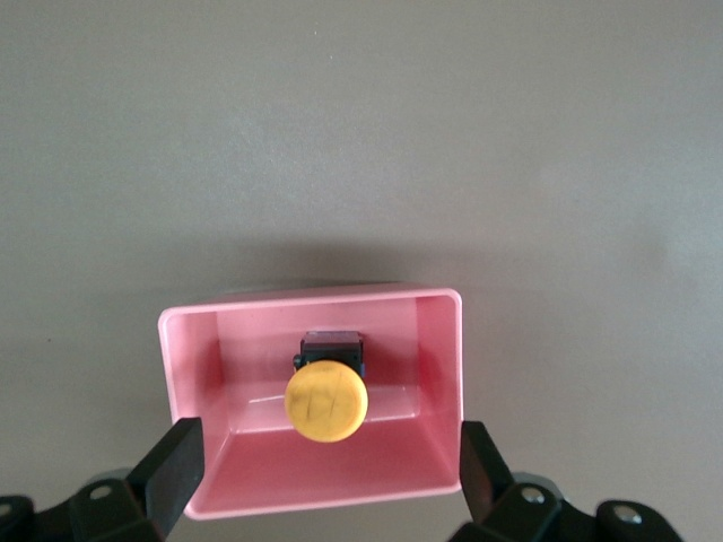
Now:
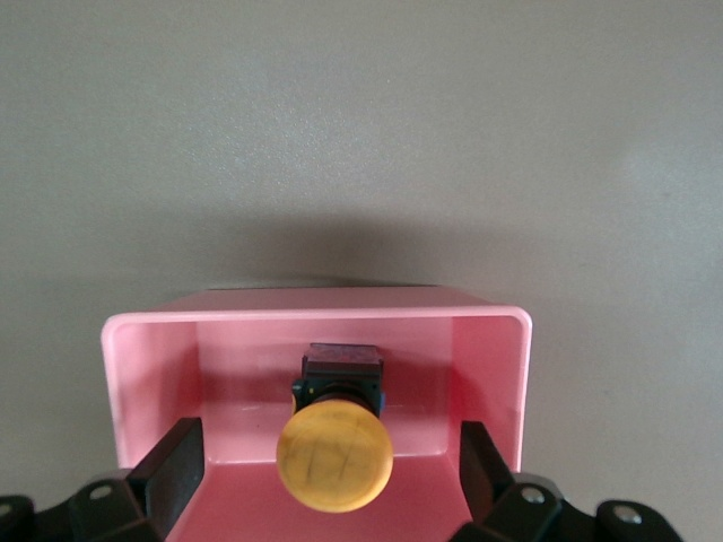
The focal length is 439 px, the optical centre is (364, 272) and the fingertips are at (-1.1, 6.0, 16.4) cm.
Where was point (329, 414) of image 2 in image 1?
[320, 369]
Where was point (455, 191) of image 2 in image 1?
[412, 208]
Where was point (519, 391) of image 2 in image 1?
[457, 351]
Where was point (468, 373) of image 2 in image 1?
[428, 347]
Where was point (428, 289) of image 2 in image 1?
[393, 283]
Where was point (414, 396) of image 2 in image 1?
[391, 372]
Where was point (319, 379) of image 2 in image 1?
[313, 354]
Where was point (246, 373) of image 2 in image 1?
[258, 359]
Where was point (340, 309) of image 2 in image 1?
[326, 296]
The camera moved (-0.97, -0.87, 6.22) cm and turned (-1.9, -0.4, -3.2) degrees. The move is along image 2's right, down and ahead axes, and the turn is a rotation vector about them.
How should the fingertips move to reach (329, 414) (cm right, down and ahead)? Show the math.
Same point in image 1: (320, 369)
Lens distortion: small
Corrected for the turn = (320, 369) rotated by (1.9, 0.4, 3.2) degrees = (318, 351)
Disparity in y = 351 - 414 = -63 px
Pixels from centre = 351 - 272 = 79 px
Depth = (focal length × move down - pixels from centre × move ahead) / disparity = (439 × (-0.87) - 79 × 6.22) / (-63) = (-381.93 - 491.38) / (-63) = -873.31 / (-63) = 13.9 cm
Right of the camera = (x - centre x) × depth / focal length = (329 - 364) × 13.9 / 439 = -1.1 cm
Down from the camera = (y - centre y) × depth / focal length = (414 - 272) × 13.9 / 439 = 4.5 cm
From the fingertips = (right, down, depth) - fingertips = (-1.1, 4.5, 13.9) - (-1.1, 6.0, 16.4) = (0.0, -1.5, -2.5) cm
Between the fingers? maybe
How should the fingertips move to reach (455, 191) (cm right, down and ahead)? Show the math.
Same point in image 1: (412, 208)
Lens distortion: small
Corrected for the turn = (412, 208) rotated by (1.9, 0.4, 3.2) degrees = (419, 196)
Disparity in x = 419 - 455 = -36 px
Pixels from centre = 419 - 364 = 55 px
Depth = (focal length × move right - pixels from centre × move ahead) / disparity = (439 × (-0.97) - 55 × 6.22) / (-36) = (-425.83 - 342.1) / (-36) = -767.93 / (-36) = 21.3 cm
Right of the camera = (x - centre x) × depth / focal length = (455 - 364) × 21.3 / 439 = 4.4 cm
Down from the camera = (y - centre y) × depth / focal length = (191 - 272) × 21.3 / 439 = -3.9 cm
From the fingertips = (right, down, depth) - fingertips = (4.4, -3.9, 21.3) - (-1.1, 6.0, 16.4) = (5.5, -9.9, 4.9) cm
Between the fingers? no
